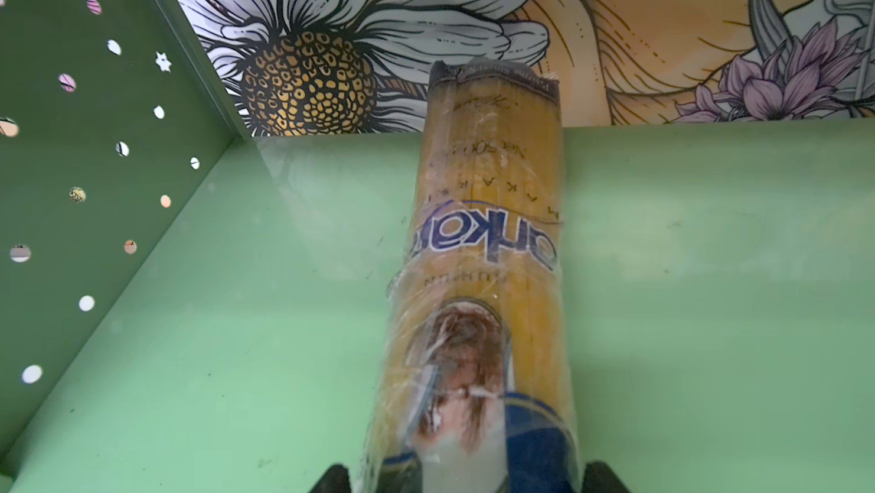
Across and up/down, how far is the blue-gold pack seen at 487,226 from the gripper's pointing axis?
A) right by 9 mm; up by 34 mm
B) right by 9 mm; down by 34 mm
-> A)
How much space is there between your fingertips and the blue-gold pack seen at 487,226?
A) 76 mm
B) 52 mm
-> A)
